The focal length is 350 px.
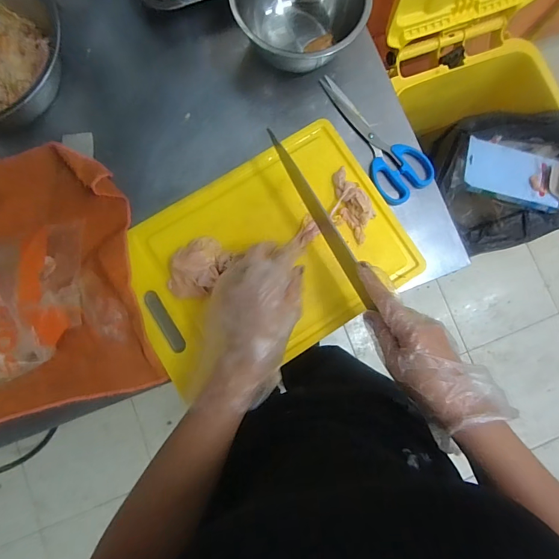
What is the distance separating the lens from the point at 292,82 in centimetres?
48.1

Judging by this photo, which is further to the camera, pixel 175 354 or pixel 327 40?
pixel 327 40

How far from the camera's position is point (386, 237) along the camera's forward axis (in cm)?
45.3

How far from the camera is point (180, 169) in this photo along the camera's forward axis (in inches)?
18.55

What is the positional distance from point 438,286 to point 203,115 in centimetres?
112.1

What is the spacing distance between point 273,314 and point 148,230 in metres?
0.22

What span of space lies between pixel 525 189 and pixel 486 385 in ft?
1.91

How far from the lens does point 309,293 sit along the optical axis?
17.26 inches

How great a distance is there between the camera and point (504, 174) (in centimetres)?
72.3

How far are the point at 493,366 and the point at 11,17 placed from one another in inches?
62.97

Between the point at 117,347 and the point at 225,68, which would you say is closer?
the point at 117,347

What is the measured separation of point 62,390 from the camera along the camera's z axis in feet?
1.42

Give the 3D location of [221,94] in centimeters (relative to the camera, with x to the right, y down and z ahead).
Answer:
(-8.1, -25.8, 47.7)

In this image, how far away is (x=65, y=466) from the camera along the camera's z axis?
1.20 meters

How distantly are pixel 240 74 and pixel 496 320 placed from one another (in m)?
1.27

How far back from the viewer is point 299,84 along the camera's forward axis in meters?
0.48

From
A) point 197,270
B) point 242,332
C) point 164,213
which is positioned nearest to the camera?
point 242,332

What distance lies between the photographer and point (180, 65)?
486mm

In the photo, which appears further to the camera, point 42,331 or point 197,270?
point 197,270

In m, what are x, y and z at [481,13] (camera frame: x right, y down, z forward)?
(0.424, -0.561, 0.720)

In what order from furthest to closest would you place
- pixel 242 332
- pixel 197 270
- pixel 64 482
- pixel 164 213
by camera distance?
pixel 64 482
pixel 164 213
pixel 197 270
pixel 242 332

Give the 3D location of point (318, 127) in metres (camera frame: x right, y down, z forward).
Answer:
(0.052, -0.205, 0.464)

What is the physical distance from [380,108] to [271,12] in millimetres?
193
